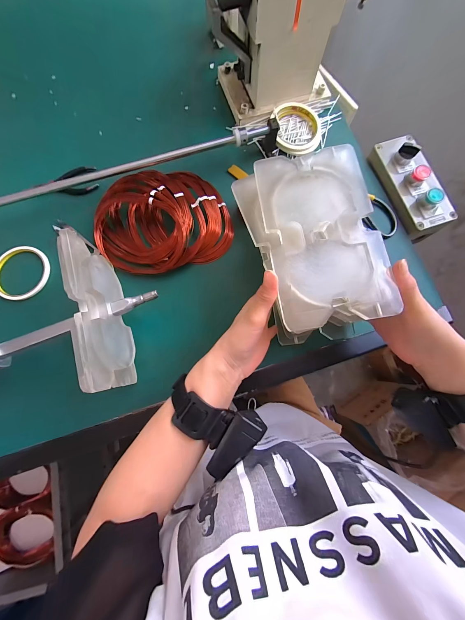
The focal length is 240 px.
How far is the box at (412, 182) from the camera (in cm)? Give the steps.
Edges: (386, 140), (436, 232)
True size ~ 17.5 cm
Apparent size = sqrt((436 - 386)**2 + (232 - 140)**2) = 105 px
Distance = focal length * true size / apparent size = 240 * 17.5 / 105 = 40.0 cm
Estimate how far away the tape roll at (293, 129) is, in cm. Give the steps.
Edges: (296, 102), (296, 156)
True size ~ 9.5 cm
Apparent size = 156 - 102 = 54 px
Distance = focal length * true size / apparent size = 240 * 9.5 / 54 = 42.2 cm
